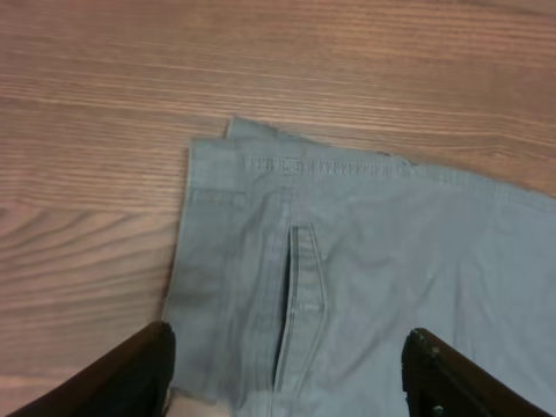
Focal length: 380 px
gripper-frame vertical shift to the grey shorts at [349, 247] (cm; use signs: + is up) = -9
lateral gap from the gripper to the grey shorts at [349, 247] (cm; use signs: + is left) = -5
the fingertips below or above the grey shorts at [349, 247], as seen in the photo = below
